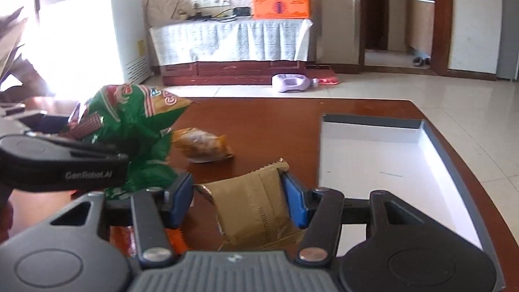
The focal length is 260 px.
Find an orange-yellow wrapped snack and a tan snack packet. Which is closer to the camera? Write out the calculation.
Orange-yellow wrapped snack: at (203, 145), depth ≈ 36.3 cm
Tan snack packet: at (257, 208), depth ≈ 12.4 cm
Comparison: 12.4 < 36.3
Answer: tan snack packet
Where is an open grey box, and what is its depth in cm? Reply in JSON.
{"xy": [372, 122], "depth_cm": 39.2}
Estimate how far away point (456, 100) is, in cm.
162.5
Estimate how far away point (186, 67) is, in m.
2.175
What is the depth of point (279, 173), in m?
0.130
